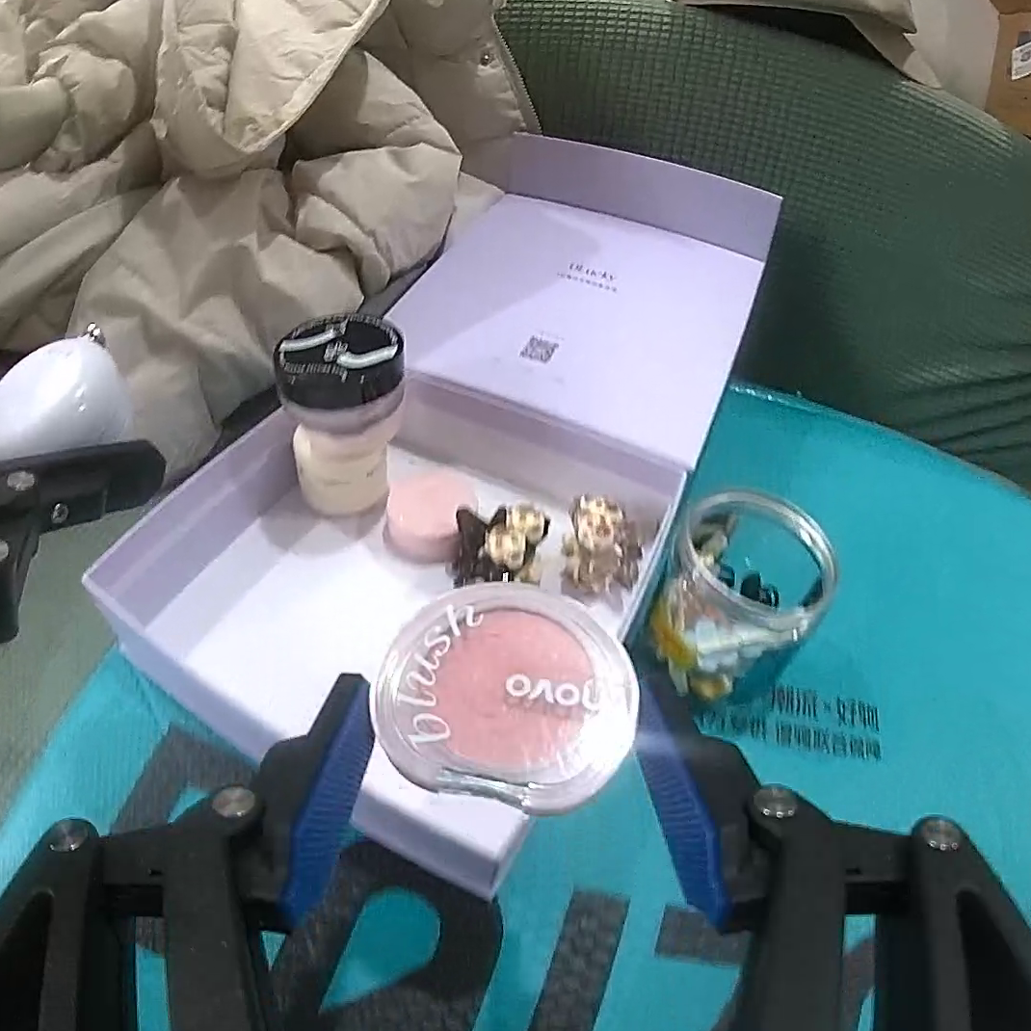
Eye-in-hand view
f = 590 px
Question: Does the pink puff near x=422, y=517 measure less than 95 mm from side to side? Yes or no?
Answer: yes

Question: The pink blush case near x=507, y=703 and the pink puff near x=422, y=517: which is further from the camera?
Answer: pink puff

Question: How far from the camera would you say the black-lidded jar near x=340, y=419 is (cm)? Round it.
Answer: 27

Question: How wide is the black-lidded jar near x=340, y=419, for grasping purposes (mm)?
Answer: 55

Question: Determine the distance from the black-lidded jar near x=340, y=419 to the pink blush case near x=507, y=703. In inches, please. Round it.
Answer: 8

